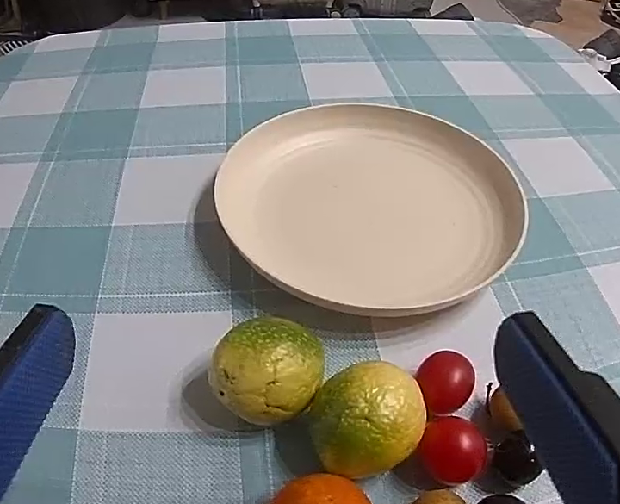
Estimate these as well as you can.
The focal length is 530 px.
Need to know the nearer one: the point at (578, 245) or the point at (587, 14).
the point at (578, 245)
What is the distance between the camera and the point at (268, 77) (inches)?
19.7 inches
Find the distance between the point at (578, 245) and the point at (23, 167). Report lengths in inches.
17.0 inches
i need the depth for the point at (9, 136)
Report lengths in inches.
16.3 inches
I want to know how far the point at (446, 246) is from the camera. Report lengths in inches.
13.4 inches
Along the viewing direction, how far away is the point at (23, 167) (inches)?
15.1 inches
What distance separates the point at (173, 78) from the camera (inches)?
19.4 inches
